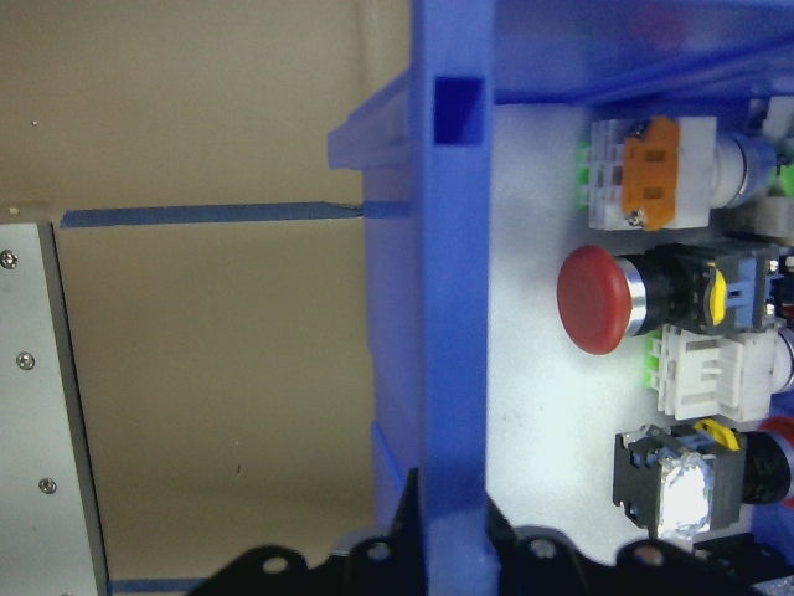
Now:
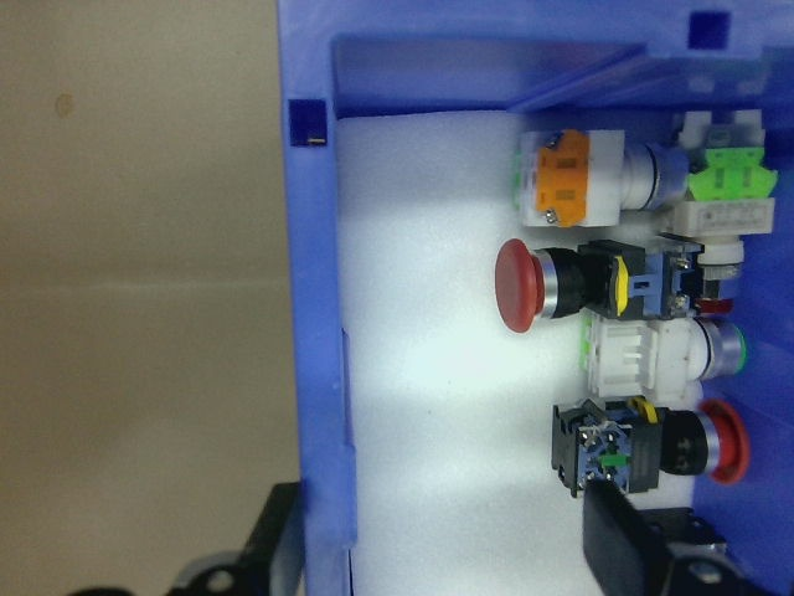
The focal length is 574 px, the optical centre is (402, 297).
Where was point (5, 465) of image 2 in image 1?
out of view
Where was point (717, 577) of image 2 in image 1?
on the gripper
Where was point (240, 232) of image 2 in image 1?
out of view
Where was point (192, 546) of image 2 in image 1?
[156, 25]
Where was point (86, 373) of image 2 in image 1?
out of view
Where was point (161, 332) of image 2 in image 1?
out of view
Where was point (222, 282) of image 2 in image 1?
out of view
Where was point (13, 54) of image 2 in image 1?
out of view
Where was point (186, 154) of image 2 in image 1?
out of view
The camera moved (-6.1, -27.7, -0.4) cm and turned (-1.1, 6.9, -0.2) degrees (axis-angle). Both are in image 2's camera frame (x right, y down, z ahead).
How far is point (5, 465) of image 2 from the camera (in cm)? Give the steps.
In image 1: out of view, so can't triangulate
Depth by eye ≈ 27.1 cm
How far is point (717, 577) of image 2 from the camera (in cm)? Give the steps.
In image 1: it moves with the camera, so can't triangulate
Depth by eye ≈ 10.3 cm
